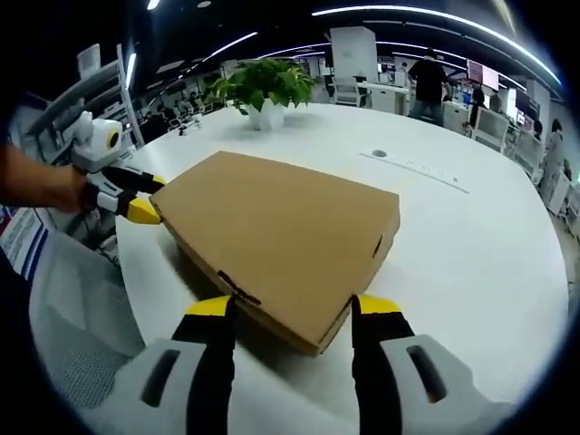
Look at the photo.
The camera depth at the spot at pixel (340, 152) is 46.2 centimeters.
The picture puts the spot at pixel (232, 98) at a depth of 58.9 centimeters.
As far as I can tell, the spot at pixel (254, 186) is 20.1 centimeters from the camera.
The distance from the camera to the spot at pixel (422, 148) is 45.8 centimeters.
